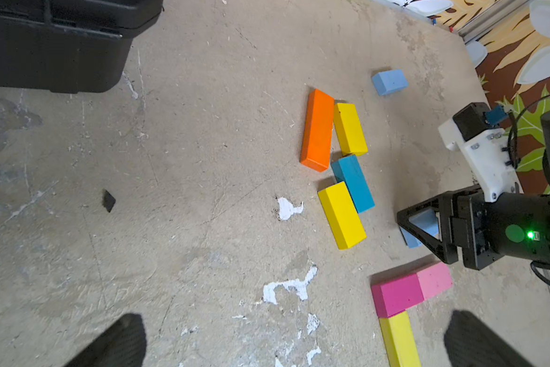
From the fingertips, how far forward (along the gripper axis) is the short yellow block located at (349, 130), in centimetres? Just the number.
28.3
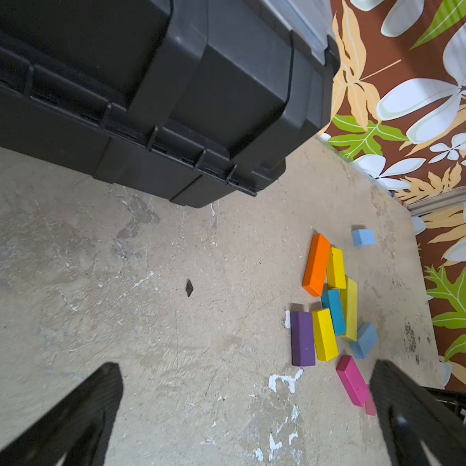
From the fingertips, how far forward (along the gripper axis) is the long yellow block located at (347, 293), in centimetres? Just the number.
27.1
